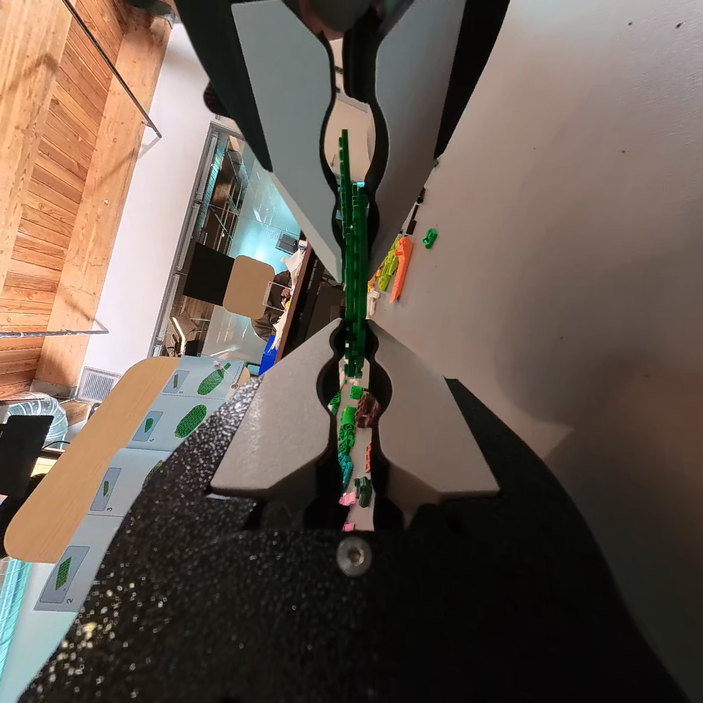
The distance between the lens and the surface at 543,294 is 124 mm.
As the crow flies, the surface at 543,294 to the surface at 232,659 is 144 mm.
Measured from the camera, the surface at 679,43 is 98 mm away.
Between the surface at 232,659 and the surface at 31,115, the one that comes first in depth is the surface at 232,659.
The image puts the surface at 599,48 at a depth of 132 mm.
